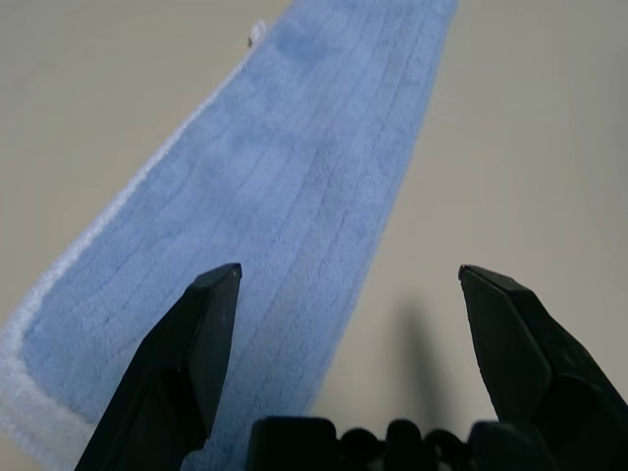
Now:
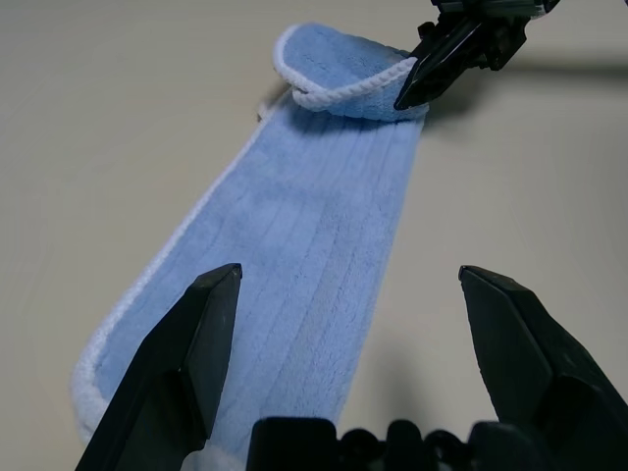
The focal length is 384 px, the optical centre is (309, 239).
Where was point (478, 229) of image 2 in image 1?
[493, 195]
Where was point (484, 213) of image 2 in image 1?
[502, 177]
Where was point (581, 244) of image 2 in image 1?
[608, 224]
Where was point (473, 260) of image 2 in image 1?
[482, 231]
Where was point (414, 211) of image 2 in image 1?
[423, 167]
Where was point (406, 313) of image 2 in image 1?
[399, 286]
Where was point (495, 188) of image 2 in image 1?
[518, 149]
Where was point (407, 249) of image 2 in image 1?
[409, 212]
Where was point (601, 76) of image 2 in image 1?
out of view
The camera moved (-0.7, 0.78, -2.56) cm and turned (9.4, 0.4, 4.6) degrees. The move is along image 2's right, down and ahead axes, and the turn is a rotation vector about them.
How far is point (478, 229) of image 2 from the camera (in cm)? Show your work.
In image 1: (493, 195)
Lens distortion: small
With the camera's turn undone = (493, 195) rotated by (-9.4, -0.4, -4.6) degrees = (487, 244)
Disparity in y = 244 - 229 = 15 px
Pixels from centre = 244 - 239 = 5 px
Depth = (focal length · move down - pixels from centre · move ahead) / disparity = (384 · 0.78 - 5 · (-2.56)) / 15 = (299.52 - (-12.8)) / 15 = 312.32 / 15 = 20.8 cm
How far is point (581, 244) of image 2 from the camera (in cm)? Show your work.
In image 1: (608, 224)
Lens distortion: too large to triangulate
Depth by eye ≈ 20.8 cm
